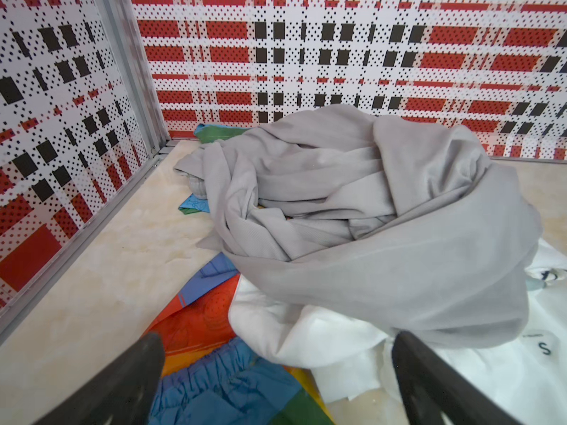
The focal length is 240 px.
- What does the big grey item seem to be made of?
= It seems to be made of a soft, thin woven or knitted fabric.
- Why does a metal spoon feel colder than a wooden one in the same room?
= Metal conducts heat away from your hand faster than wood does.
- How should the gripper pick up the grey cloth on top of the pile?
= Pinch a raised fold, lift slowly
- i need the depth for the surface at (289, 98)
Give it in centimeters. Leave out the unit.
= 45.9
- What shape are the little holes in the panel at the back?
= Small and round
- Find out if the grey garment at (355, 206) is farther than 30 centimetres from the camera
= no
